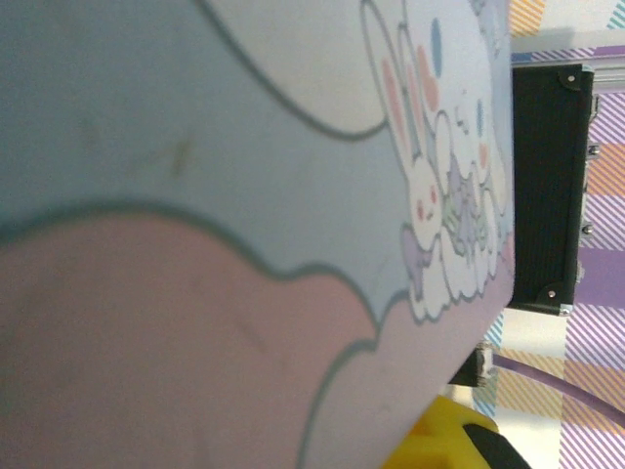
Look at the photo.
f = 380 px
1. Taking 200 mm as the threshold, is the point at (553, 162) beyond it from the camera? Return a boolean.
true
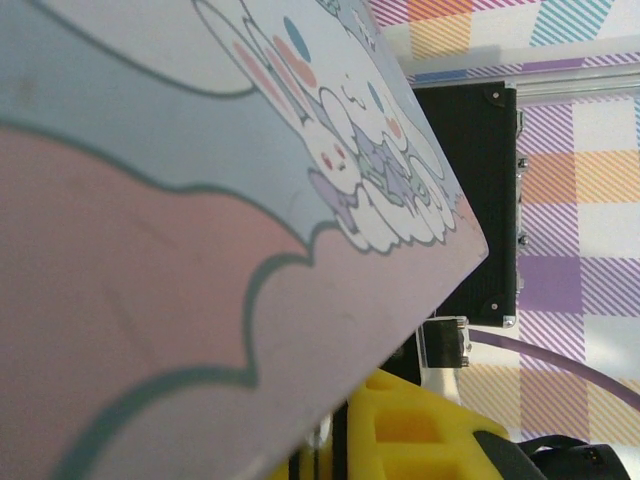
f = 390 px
2. Taking 300 mm as the threshold, is the point at (574, 177) beyond it from the camera? Return a boolean.
true
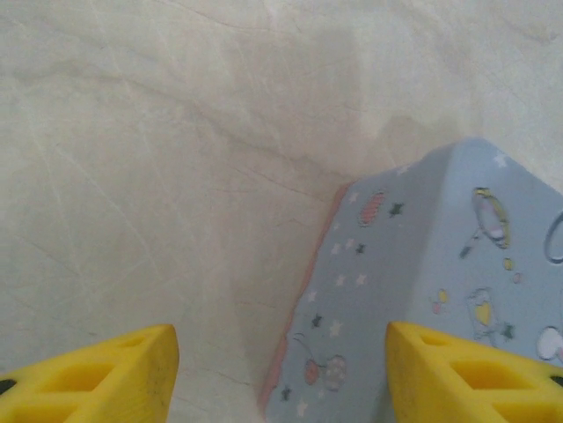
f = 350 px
3. Taking 200 mm as the threshold, is the point at (263, 219) beyond it from the camera? Return a boolean.
false
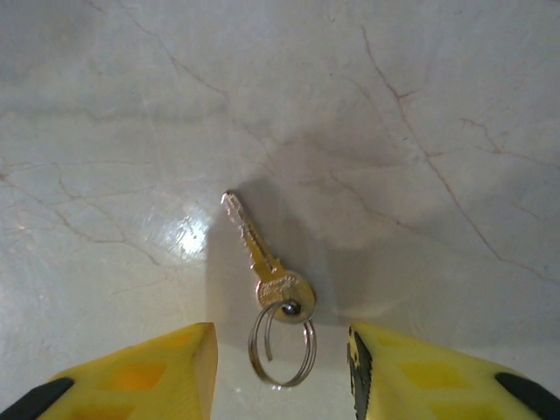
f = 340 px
4. Taking 50 mm as the threshold, is the point at (324, 31) beyond it from the camera? Return a boolean.
true
